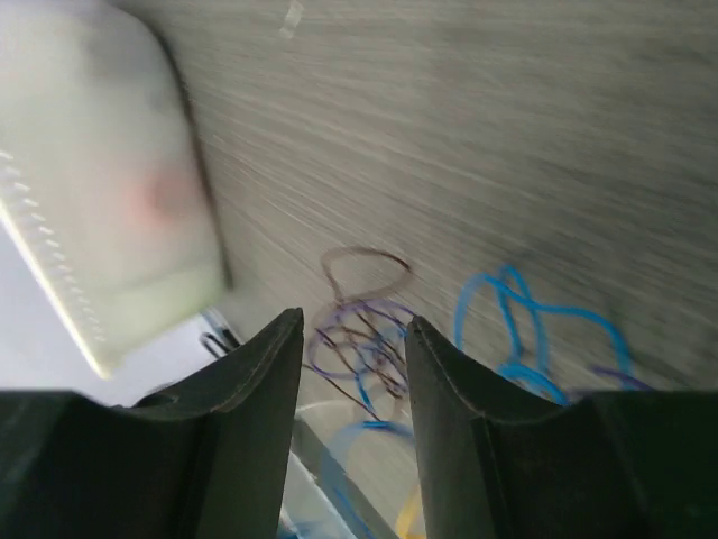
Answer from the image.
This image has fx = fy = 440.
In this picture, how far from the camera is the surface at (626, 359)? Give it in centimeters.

The camera is 12.6 cm from the surface at (626, 359).

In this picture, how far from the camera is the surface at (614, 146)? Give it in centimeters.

The camera is 10.6 cm from the surface at (614, 146).

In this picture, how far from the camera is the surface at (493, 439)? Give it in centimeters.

The camera is 5.8 cm from the surface at (493, 439).

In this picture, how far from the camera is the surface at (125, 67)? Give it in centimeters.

The camera is 32.0 cm from the surface at (125, 67).

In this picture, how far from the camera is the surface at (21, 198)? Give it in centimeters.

The camera is 29.2 cm from the surface at (21, 198).

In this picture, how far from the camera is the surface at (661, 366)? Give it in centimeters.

The camera is 11.8 cm from the surface at (661, 366).

